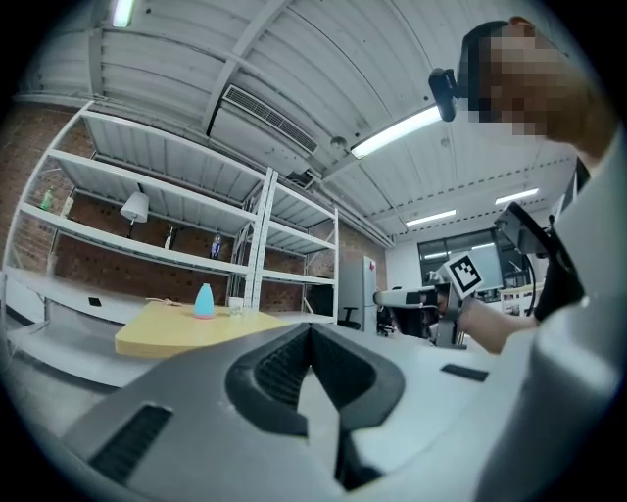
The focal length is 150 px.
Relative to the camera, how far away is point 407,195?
2.687 m

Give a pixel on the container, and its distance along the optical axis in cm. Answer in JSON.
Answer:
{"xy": [204, 300], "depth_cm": 49.7}

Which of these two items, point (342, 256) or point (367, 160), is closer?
point (367, 160)

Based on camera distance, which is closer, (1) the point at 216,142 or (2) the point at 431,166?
(1) the point at 216,142

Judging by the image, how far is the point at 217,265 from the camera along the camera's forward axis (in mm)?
858

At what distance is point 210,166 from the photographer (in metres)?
1.034

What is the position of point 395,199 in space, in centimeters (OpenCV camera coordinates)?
(178.1, -112.6, 286.7)

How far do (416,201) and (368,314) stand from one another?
102.04 inches

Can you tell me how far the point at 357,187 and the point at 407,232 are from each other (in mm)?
2916

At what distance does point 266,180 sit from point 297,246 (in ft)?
2.779

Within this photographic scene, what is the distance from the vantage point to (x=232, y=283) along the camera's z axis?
1392 mm

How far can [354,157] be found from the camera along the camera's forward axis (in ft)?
6.184

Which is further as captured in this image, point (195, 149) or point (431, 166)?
point (431, 166)

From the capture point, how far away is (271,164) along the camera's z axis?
1838 millimetres

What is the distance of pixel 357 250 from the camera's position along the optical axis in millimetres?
3437

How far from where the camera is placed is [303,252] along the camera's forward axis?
2041 millimetres

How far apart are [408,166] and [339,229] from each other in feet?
5.763

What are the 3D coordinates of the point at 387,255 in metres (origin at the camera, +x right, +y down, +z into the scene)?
(2.581, 0.139, 4.808)
